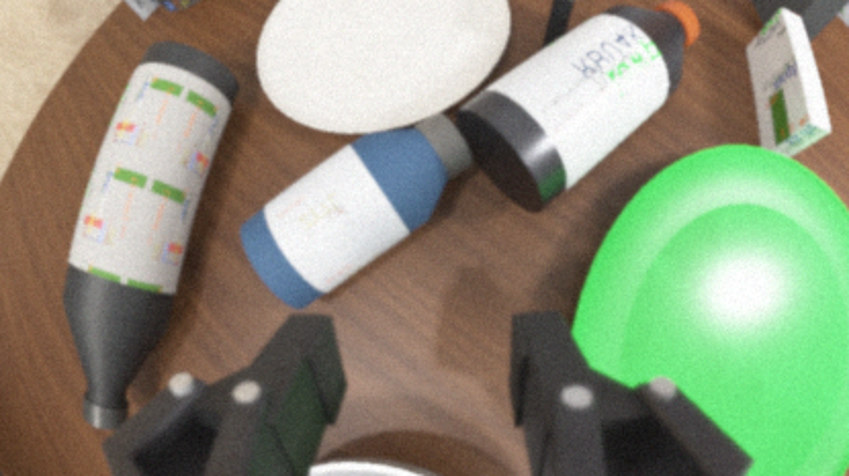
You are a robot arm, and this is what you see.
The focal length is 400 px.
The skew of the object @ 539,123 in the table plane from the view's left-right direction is 39°.
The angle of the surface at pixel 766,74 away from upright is 0°.
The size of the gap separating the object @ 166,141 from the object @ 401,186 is 1.8 inches.
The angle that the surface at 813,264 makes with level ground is 0°.
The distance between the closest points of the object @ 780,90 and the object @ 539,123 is 2.5 inches.
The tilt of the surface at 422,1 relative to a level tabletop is 0°.
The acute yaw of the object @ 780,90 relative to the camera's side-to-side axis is 78°.
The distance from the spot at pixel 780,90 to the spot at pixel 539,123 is 7.1 inches.
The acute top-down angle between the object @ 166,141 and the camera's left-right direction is 78°.
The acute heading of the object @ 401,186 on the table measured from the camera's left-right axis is 35°.
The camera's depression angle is 76°.
